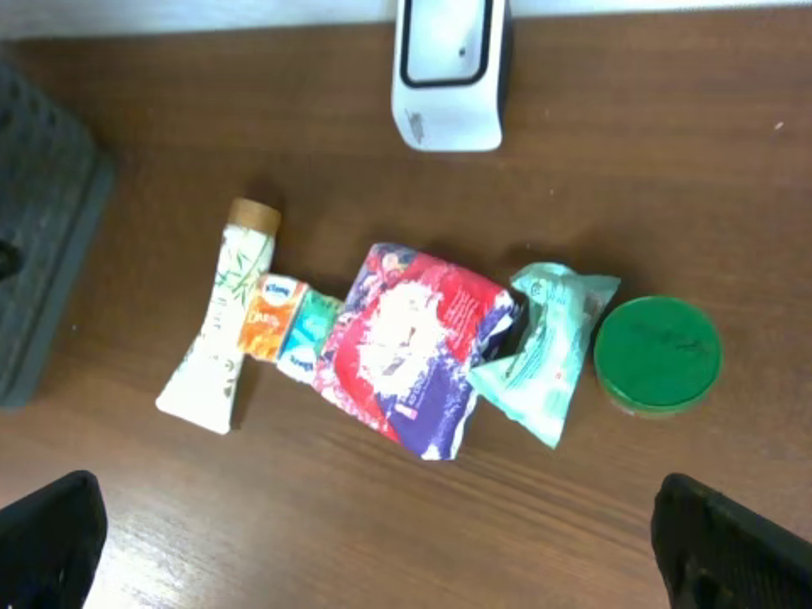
In a Ken Burns effect going from the white barcode scanner to the smooth brown-capped tube, does the view drift right or left? left
A tight bounding box around the smooth brown-capped tube must grow to also include the white barcode scanner. Which side edge has to be pushed outward, the right or left one? right
Sideways bump of the teal pack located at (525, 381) with the gripper: trailing edge is left or right, camera view? left
Cropping in from just one edge, from which edge, bottom or top, would the teal pack survive longer than the white barcode scanner? top
